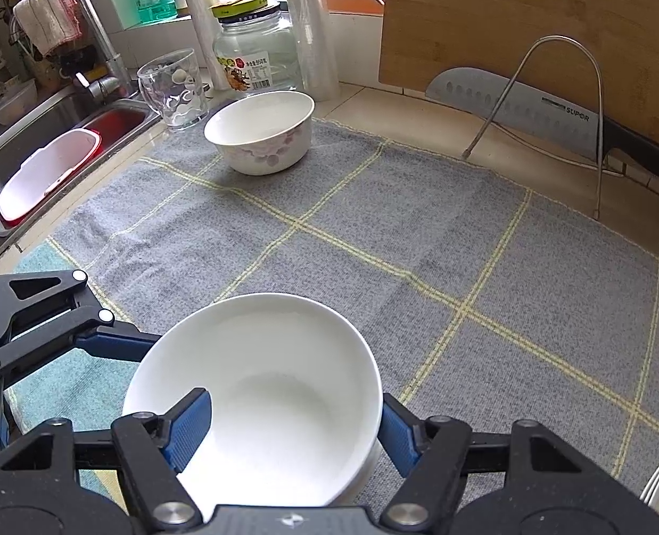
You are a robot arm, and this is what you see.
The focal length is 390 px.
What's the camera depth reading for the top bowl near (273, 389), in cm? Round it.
Approximately 16 centimeters

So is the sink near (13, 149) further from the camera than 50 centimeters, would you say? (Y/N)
Y

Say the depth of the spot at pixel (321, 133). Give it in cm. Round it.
Approximately 42 centimeters

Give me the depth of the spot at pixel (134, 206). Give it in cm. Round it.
Approximately 39 centimeters

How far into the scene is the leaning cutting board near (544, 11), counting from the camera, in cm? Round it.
Approximately 27 centimeters

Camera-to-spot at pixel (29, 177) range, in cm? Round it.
Approximately 55 centimeters

